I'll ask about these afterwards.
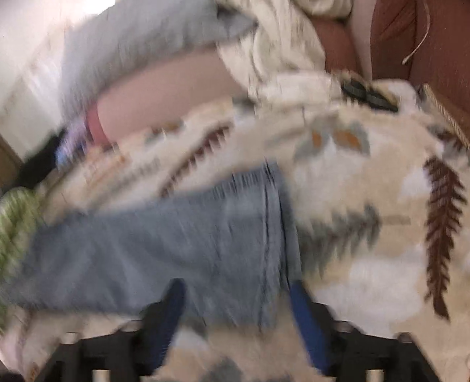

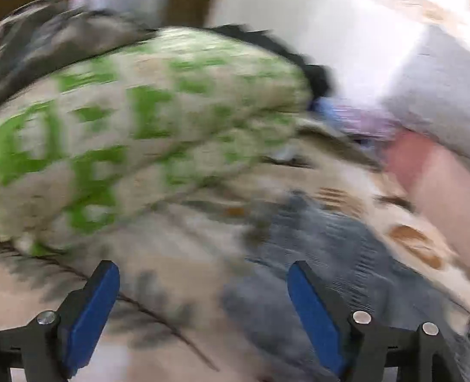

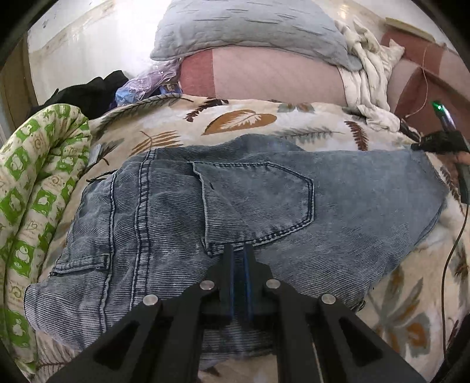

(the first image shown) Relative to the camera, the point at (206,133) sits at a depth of 44.0 centimetres.
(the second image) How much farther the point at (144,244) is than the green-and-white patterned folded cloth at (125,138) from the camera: 3.0 centimetres.
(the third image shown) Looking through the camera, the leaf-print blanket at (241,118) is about 37.0 centimetres away.
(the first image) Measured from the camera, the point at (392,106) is 27.4 centimetres away.
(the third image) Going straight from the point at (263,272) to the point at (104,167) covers 31.3 centimetres.
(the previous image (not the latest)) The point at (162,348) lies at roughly 15.3 centimetres from the camera.
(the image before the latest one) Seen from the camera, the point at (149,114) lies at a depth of 19.4 centimetres.
